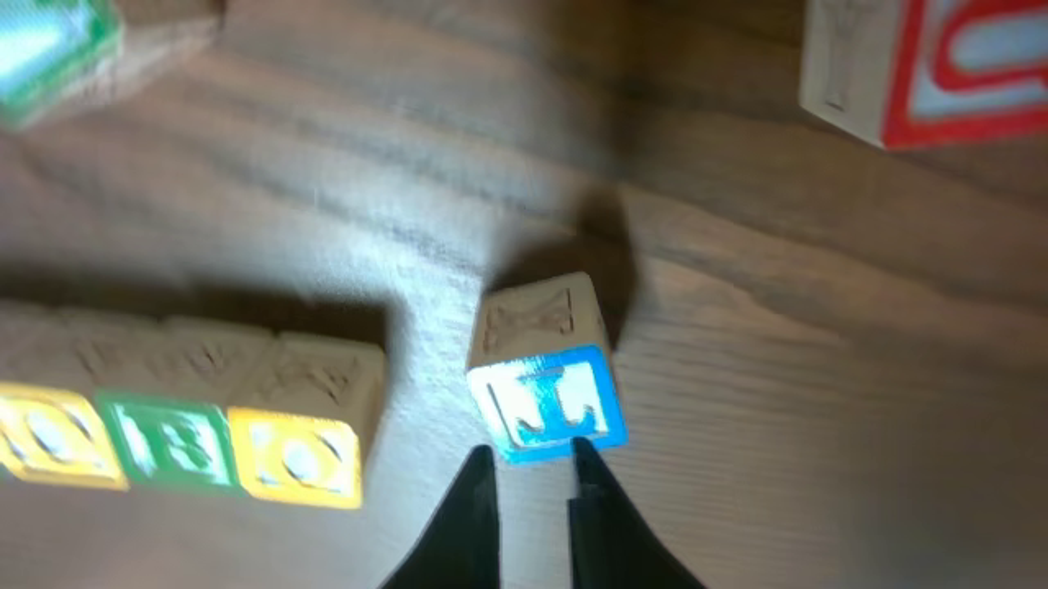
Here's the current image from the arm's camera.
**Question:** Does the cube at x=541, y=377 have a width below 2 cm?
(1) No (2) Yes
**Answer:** (1)

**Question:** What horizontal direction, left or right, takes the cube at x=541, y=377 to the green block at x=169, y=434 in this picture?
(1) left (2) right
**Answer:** (1)

